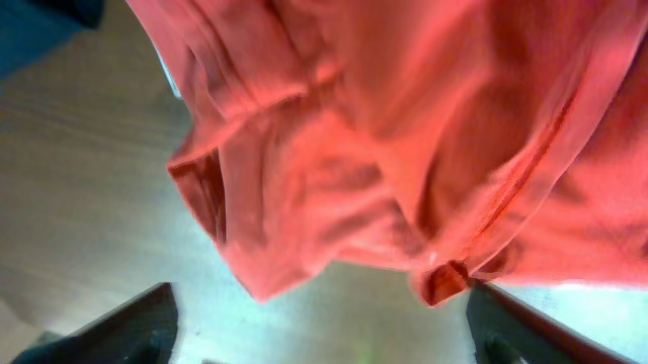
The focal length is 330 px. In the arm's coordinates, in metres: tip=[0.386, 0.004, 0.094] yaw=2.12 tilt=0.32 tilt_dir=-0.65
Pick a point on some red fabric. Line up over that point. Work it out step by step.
Red fabric: at (417, 142)
Spot straight below the gripper: (375, 162)
Error right in the picture ≈ 0.019 m
Error up in the picture ≈ 0.018 m
Picture right, in the arm's axes = (cos(yaw), sin(yaw)) = (cos(2.12), sin(2.12)) = (-0.522, 0.853)
Picture up, in the arm's axes = (-sin(yaw), cos(yaw)) = (-0.853, -0.522)
Move = error right * picture right + error up * picture up = 0.019 * (-0.522, 0.853) + 0.018 * (-0.853, -0.522) = (-0.025, 0.007) m
New position = tip + move = (0.386, 0.004) + (-0.025, 0.007) = (0.361, 0.011) m
Distance to move = sqrt((-0.025)^2 + 0.007^2) = 0.026 m
Lined up already (within 0.02 m)? 0.026 >= 0.02, so no
